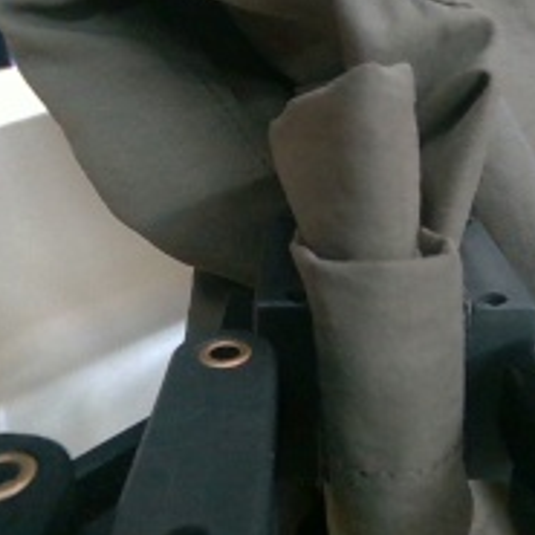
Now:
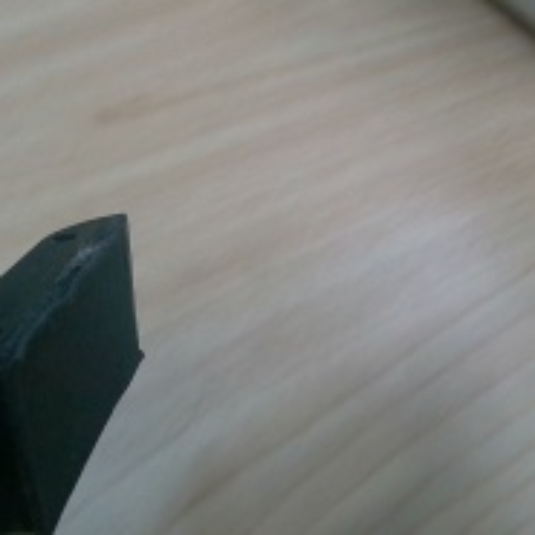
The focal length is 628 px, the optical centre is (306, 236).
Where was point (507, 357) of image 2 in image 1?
out of view
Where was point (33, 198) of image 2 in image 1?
out of view
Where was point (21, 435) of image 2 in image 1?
on the gripper
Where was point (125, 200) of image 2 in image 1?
out of view
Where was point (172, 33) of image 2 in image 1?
out of view
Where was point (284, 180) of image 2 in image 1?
out of view
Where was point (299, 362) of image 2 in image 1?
out of view
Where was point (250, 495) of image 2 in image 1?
out of view
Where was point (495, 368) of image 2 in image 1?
out of view
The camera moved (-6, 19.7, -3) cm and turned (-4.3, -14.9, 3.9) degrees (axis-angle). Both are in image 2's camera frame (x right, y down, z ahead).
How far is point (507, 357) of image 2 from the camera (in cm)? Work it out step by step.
Match in image 1: out of view, so can't triangulate
Depth ≈ 13.6 cm
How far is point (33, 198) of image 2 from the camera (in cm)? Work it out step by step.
Match in image 1: out of view, so can't triangulate
Depth ≈ 16.0 cm
